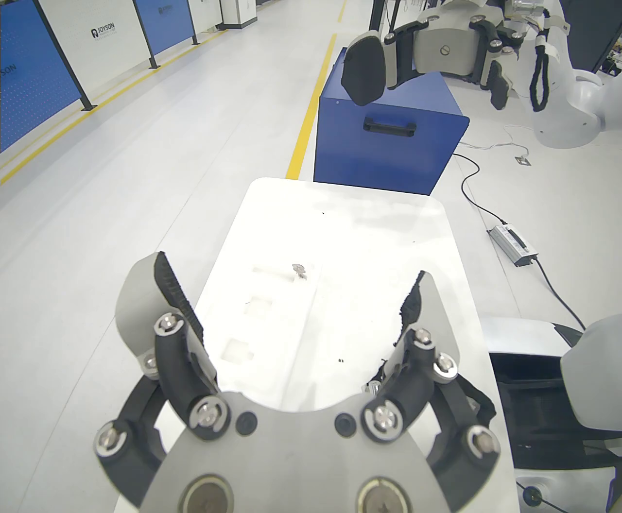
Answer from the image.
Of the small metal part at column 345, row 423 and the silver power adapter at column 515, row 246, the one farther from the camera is the silver power adapter.
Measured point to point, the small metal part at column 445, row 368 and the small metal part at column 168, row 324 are 4 in apart.
